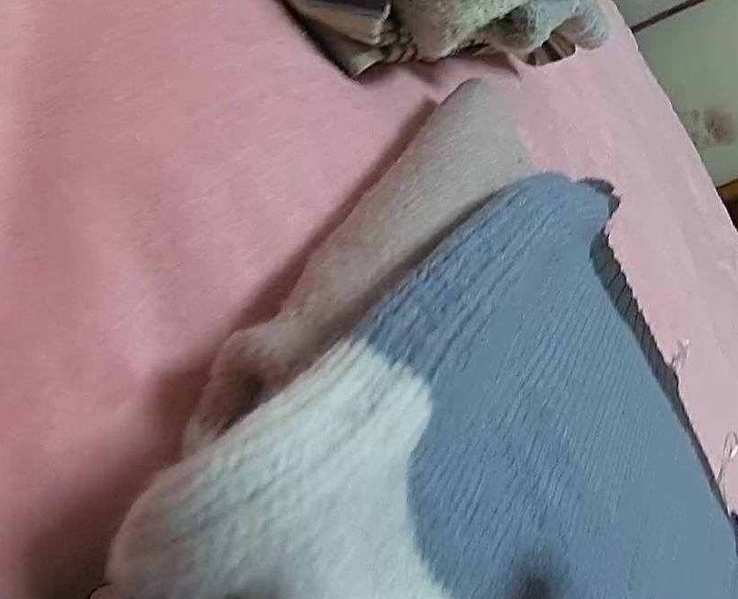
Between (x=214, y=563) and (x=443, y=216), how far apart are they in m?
0.10

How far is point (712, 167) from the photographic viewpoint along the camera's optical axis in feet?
5.95

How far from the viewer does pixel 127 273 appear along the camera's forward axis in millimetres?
100

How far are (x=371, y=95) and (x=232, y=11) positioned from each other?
5.9 centimetres

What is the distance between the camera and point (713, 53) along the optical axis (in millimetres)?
1606

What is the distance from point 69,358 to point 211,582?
0.04m

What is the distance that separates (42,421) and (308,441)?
1.76 inches

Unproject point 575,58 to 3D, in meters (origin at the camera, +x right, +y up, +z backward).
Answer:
(0.187, 0.237, -0.477)

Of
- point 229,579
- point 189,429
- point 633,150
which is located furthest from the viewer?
point 633,150

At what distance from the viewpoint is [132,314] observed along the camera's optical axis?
0.10 meters

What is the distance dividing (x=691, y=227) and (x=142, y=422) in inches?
27.65

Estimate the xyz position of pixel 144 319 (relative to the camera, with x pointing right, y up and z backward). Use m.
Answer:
(-0.043, -0.003, -0.099)

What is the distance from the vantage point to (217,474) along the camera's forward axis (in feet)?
0.24

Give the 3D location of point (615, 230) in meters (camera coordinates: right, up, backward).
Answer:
(0.160, 0.047, -0.338)

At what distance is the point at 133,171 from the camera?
0.11 meters

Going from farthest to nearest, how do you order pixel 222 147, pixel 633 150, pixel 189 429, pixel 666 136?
1. pixel 666 136
2. pixel 633 150
3. pixel 222 147
4. pixel 189 429

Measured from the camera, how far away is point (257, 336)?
10.2 centimetres

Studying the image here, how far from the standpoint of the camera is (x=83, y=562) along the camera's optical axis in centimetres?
7.6

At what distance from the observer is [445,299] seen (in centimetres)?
11.6

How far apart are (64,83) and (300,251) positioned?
2.75 inches

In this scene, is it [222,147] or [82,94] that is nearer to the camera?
[82,94]

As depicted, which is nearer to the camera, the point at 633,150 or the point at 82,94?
the point at 82,94

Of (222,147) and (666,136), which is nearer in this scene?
(222,147)
